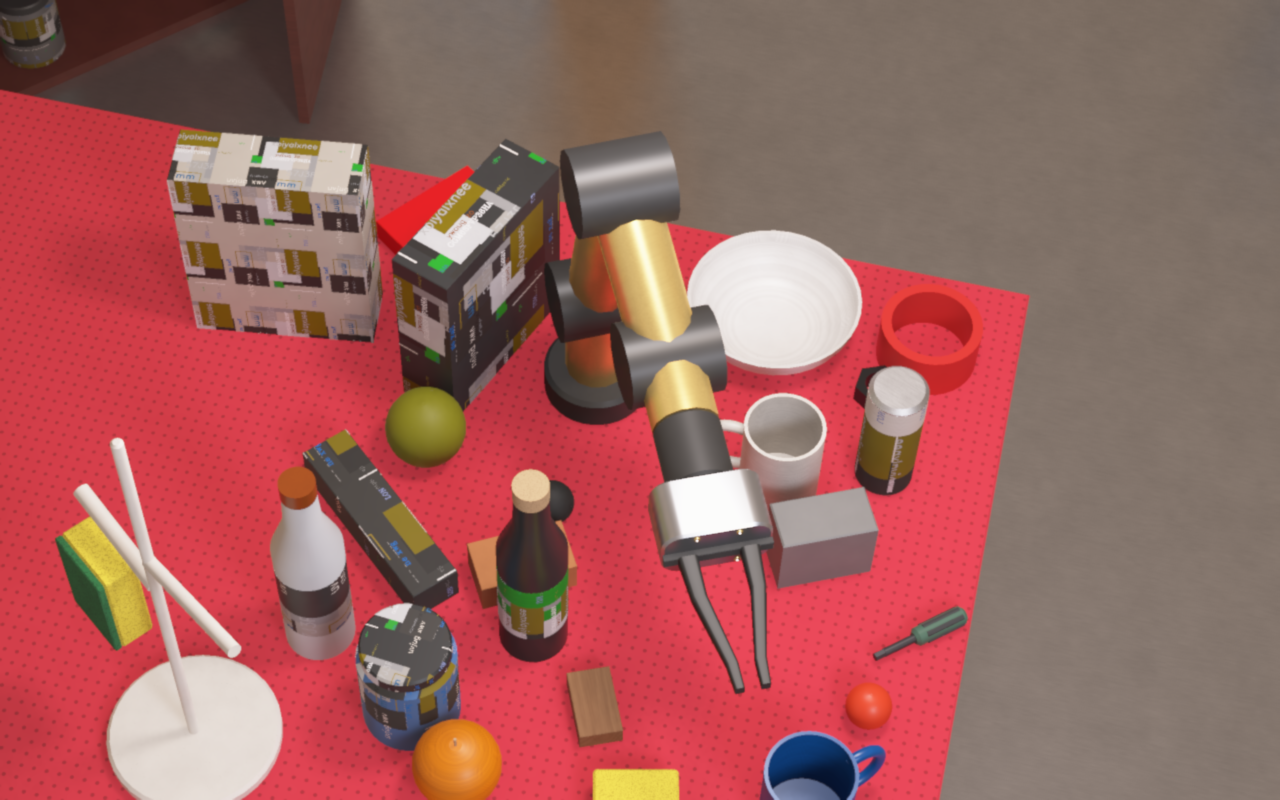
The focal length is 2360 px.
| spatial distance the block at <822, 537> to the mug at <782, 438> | 14cm |
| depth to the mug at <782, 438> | 215cm |
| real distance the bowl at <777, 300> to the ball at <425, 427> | 38cm |
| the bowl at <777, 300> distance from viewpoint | 227cm |
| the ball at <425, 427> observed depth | 210cm |
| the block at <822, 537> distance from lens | 203cm |
